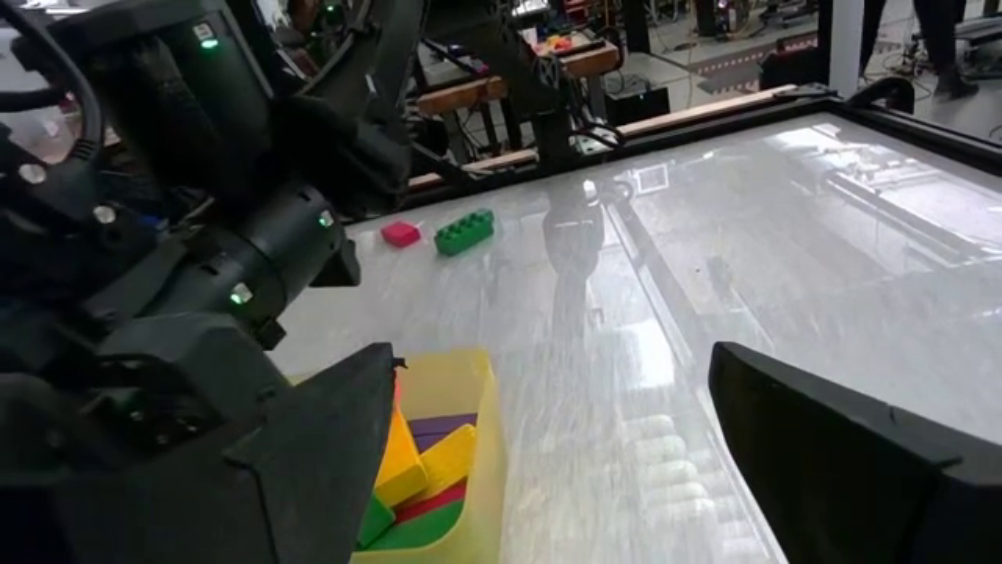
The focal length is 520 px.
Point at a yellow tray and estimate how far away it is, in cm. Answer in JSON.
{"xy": [446, 383], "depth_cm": 30.6}
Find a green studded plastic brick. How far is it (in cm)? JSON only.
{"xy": [472, 229], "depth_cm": 60.9}
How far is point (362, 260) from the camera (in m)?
0.663
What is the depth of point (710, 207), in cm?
53.6
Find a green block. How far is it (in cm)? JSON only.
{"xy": [418, 531], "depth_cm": 23.5}
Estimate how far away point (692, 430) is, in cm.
29.8
